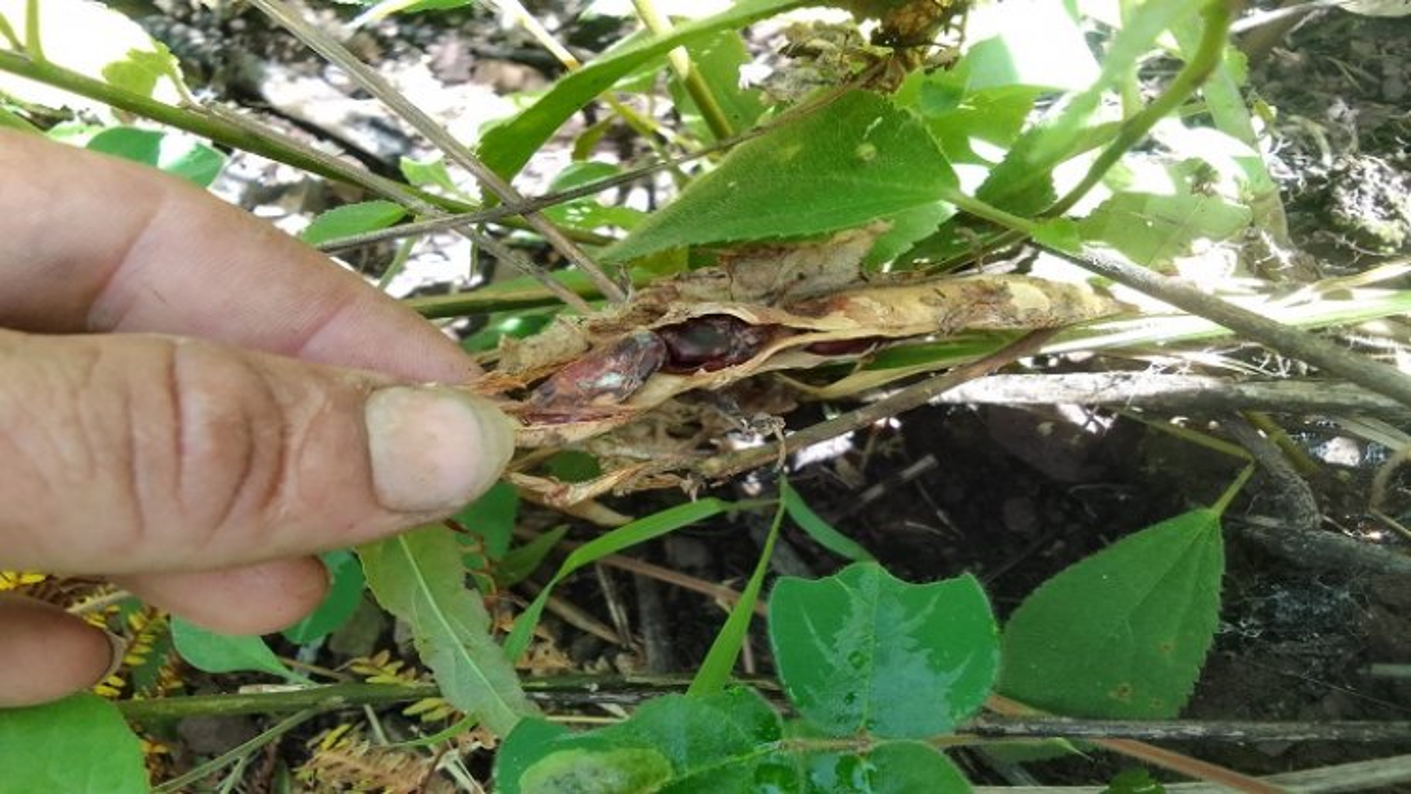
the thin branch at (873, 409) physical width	0.2 centimetres.
